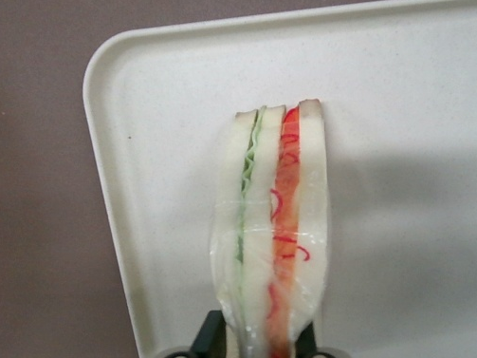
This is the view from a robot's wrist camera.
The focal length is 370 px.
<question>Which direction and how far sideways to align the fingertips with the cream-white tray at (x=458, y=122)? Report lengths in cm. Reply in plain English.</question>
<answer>For the cream-white tray at (x=458, y=122): 10.3cm to the right.</answer>
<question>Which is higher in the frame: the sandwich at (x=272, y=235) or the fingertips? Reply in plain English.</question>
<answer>In the frame, the sandwich at (x=272, y=235) appears higher than the fingertips.</answer>
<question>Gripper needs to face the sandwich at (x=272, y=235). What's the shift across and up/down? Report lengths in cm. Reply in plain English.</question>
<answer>Translate 0.5cm to the right and 4.4cm up.</answer>
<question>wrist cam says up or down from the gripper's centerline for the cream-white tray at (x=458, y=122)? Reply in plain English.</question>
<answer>Needs to go up.</answer>
